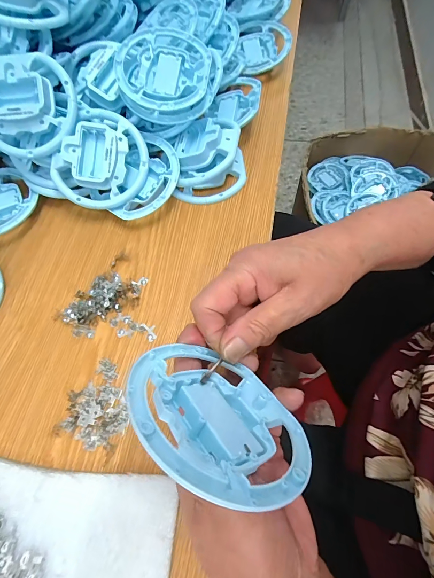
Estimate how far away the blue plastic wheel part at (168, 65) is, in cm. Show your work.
Edges: (114, 70), (210, 70)
True span ~ 10.4 cm
Span in pixels = 210 - 114 = 96 px
Focal length ~ 320 px
Depth = focal length * true span / span in pixels = 320 * 10.4 / 96 = 34.7 cm
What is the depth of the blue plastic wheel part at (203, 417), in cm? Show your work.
Edges: (141, 355), (290, 503)
True span ~ 11.6 cm
Span in pixels = sqrt((290 - 141)**2 + (503 - 355)**2) = 210 px
Depth = focal length * true span / span in pixels = 320 * 11.6 / 210 = 17.7 cm
